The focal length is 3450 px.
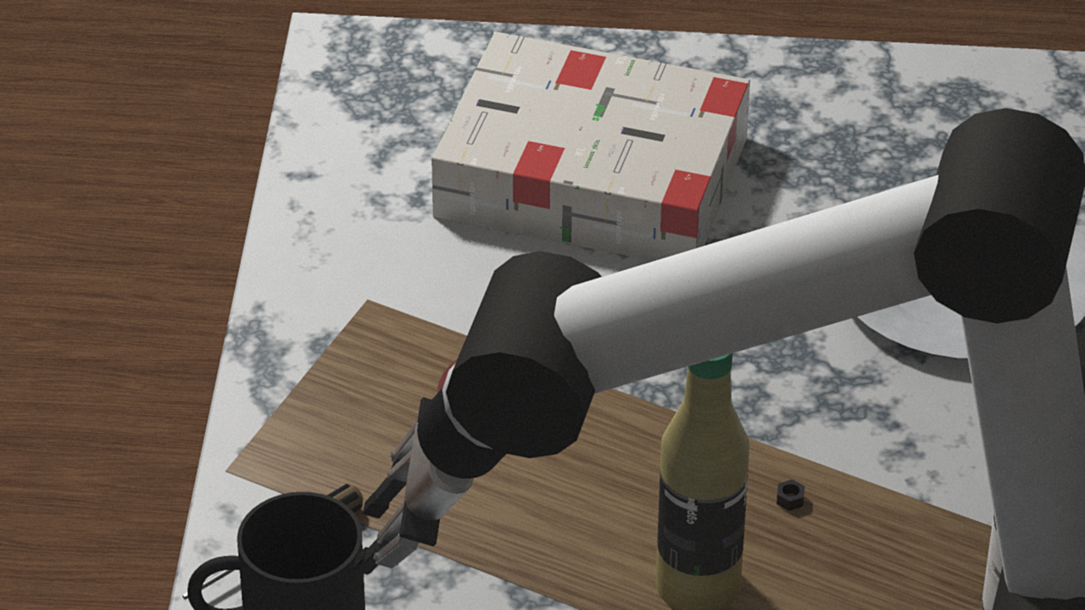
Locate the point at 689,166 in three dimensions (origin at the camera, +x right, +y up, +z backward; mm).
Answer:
(114, 107, -2669)

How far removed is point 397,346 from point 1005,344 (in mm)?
723

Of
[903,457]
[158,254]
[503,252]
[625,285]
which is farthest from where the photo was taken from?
[158,254]

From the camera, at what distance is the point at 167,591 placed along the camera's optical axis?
3539 millimetres

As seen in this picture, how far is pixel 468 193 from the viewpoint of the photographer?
268.9cm

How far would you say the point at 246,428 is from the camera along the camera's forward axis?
2544 mm

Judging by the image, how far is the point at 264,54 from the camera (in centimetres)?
418.7

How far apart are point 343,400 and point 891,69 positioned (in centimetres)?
58.8

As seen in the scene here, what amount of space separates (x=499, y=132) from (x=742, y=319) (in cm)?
73.9

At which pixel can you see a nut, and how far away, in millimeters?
(790,489), 2492 millimeters

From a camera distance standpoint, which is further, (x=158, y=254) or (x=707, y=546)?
(x=158, y=254)

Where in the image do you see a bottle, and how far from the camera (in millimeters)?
[703,494], 2327 millimeters

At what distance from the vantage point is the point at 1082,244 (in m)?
2.672

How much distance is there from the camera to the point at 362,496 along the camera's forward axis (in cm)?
247.2

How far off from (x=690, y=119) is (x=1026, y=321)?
767 mm

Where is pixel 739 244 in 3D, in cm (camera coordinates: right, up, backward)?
(11.4, 3.5, -199.7)

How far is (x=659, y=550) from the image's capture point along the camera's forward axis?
239.4cm

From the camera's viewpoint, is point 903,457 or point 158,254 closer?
point 903,457

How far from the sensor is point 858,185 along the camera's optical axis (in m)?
2.748
